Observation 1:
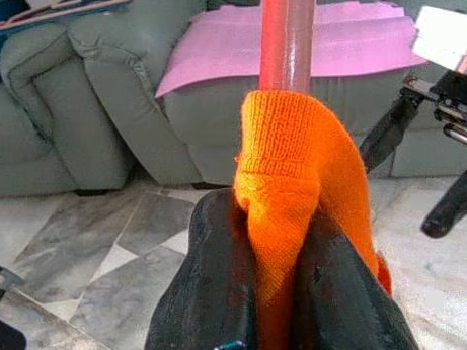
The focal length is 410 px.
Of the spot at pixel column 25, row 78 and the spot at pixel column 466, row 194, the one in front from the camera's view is the spot at pixel column 466, row 194.
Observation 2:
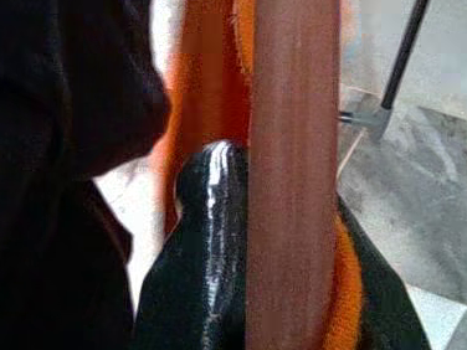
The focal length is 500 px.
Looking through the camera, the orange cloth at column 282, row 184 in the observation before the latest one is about 69mm away.
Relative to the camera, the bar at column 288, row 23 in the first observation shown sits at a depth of 78mm.
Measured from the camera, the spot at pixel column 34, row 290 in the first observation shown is 1107mm away.
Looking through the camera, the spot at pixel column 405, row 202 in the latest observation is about 809mm away.
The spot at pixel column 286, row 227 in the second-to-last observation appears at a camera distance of 69mm.
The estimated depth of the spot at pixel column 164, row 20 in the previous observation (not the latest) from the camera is 1042mm.
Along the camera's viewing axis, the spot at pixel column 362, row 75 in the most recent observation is 889mm out.
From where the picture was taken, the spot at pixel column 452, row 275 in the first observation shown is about 931mm away.
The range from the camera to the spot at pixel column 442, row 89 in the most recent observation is 885mm.
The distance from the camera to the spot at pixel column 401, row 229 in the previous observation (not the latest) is 1048mm.
